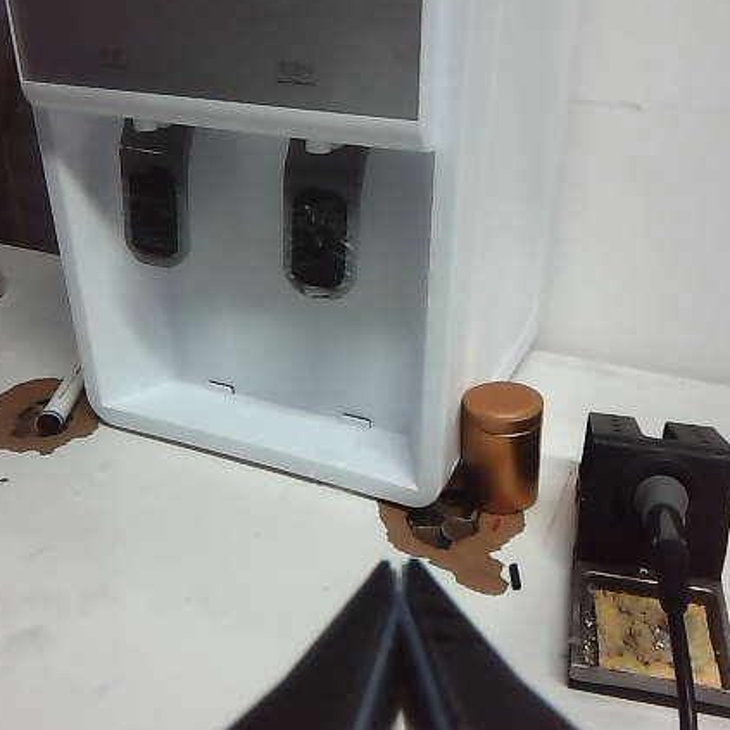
- If x-coordinates increased from the right edge toward the left edge, would the small copper-brown cylinder at column 503, row 411 have a lower x-coordinate than the dispenser at column 299, row 156?
- yes
- If the image were rotated by 180 degrees, would the small copper-brown cylinder at column 503, row 411 lie to the right or left of the dispenser at column 299, row 156?
- left
- If y coordinates were measured upward from the bottom edge of the photo, which of the small copper-brown cylinder at column 503, row 411 or the dispenser at column 299, row 156 would have the larger y?
- the dispenser
